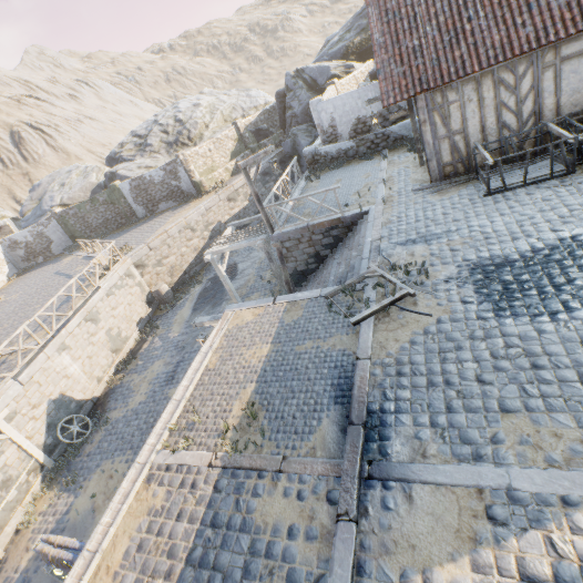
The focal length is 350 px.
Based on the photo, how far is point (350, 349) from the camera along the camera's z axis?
7.44 m

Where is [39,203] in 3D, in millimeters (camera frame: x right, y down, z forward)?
(-24051, -8412, 32148)

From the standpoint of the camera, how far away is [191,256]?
22.5 m

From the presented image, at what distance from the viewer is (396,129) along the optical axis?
54.4 ft

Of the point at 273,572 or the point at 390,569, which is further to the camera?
the point at 273,572

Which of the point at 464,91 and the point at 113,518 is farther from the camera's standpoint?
the point at 464,91

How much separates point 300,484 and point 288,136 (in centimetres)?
2591

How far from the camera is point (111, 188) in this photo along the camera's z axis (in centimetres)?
2614

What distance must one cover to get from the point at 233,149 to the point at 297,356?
24.3 meters

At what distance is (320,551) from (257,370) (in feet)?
12.6

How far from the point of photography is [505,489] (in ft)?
14.9

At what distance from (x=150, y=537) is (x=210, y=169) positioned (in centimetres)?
2512

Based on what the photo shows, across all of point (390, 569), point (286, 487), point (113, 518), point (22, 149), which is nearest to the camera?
point (390, 569)

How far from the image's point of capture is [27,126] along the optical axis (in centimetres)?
5038

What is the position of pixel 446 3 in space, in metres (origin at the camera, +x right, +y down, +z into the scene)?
(4.49, -8.43, 10.52)

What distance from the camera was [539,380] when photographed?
18.0ft

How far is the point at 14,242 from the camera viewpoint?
28.5 m

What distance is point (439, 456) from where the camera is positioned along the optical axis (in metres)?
5.12

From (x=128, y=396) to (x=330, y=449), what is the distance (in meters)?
11.8

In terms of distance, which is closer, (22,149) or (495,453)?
(495,453)

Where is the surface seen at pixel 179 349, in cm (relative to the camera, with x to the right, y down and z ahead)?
(-525, 267, 1617)

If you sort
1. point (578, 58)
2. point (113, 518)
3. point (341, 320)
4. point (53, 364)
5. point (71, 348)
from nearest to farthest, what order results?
point (113, 518), point (341, 320), point (578, 58), point (53, 364), point (71, 348)

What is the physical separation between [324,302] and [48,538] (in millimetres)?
7503
